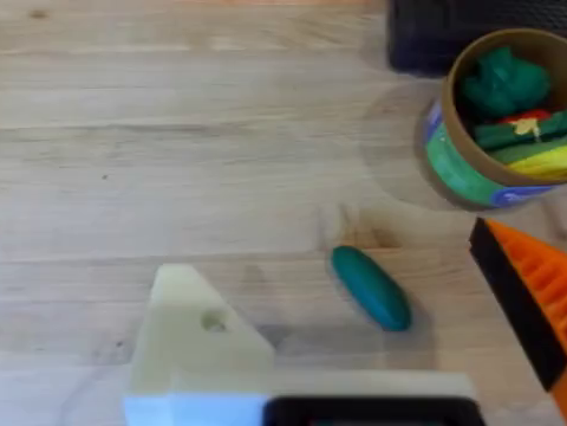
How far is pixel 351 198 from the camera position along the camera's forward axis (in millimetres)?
420

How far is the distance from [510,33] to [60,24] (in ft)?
1.509

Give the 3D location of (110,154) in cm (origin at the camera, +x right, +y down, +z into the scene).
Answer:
(-17.3, -5.8, 42.7)

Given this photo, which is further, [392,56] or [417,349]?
[392,56]

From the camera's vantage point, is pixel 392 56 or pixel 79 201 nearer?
pixel 79 201

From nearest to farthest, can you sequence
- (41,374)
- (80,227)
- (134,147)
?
(41,374)
(80,227)
(134,147)

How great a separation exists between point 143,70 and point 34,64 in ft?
0.389

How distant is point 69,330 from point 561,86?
0.484 metres

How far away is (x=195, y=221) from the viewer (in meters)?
0.406

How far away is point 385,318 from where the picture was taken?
361 millimetres

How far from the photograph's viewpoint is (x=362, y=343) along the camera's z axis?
1.236ft

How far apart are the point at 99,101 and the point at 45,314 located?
21.9cm

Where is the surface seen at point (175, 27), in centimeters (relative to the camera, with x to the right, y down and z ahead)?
(-12.1, -20.7, 48.2)

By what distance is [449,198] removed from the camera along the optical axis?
1.387 ft

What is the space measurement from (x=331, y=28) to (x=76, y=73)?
0.930ft

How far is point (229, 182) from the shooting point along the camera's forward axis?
42.1 centimetres

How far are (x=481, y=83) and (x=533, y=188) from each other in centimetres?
10.8

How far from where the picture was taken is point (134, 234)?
0.400 m

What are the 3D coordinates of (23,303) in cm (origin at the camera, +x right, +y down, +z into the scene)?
(-23.1, 8.0, 37.6)

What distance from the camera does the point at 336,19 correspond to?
0.492 meters

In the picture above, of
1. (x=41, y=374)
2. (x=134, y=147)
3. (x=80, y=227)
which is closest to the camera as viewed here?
(x=41, y=374)

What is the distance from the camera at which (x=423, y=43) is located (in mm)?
422

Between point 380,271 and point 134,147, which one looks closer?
point 380,271
